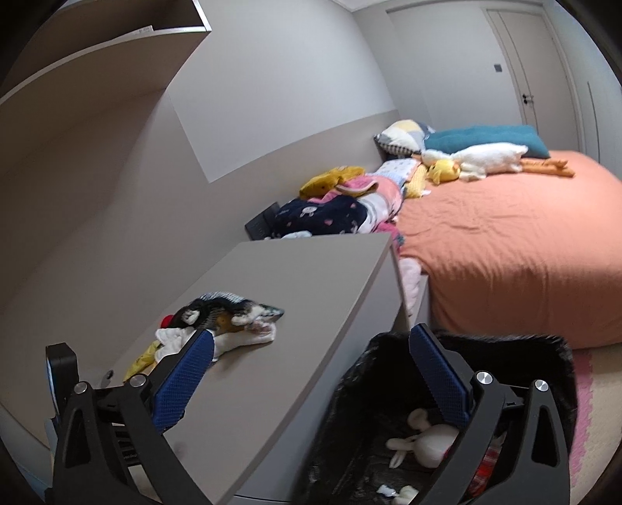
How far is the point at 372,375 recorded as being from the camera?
32.2cm

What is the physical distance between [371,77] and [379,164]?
42.36 inches

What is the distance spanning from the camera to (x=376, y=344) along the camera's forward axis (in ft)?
1.083

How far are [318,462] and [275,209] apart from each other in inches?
31.18

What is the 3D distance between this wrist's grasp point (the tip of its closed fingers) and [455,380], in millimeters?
81

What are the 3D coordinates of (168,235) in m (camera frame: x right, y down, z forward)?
(-0.389, -0.072, 0.565)

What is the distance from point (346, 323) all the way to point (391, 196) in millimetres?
813

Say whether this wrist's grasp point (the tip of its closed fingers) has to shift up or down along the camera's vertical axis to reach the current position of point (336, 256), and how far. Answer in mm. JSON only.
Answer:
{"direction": "up", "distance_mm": 47}

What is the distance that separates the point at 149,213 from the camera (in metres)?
0.516

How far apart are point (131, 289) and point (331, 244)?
515mm

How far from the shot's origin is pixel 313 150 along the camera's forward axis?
1045mm

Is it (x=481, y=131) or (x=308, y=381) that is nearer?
(x=308, y=381)

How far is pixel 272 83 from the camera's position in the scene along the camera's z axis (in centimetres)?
83.0

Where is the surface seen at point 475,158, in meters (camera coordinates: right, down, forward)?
(1.027, -0.648, 1.133)

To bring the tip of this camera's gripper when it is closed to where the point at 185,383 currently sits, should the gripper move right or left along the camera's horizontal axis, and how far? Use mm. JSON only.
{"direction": "left", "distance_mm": 52}

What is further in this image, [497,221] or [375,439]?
[497,221]

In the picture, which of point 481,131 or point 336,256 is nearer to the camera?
point 336,256

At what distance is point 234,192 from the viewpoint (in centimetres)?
73.1

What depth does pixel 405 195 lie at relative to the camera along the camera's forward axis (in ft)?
4.004

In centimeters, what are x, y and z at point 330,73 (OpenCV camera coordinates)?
(12.2, -123.2, 120.2)

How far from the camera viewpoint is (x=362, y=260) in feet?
1.341

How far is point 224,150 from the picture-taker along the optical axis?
68.6 cm

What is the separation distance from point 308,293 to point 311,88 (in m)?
1.188

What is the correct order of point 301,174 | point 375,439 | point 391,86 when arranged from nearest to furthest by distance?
point 375,439, point 301,174, point 391,86

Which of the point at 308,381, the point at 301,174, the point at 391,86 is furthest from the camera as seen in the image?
the point at 391,86

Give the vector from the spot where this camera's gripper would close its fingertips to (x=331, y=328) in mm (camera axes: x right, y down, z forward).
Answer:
(26, 52, 178)

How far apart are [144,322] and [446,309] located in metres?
0.976
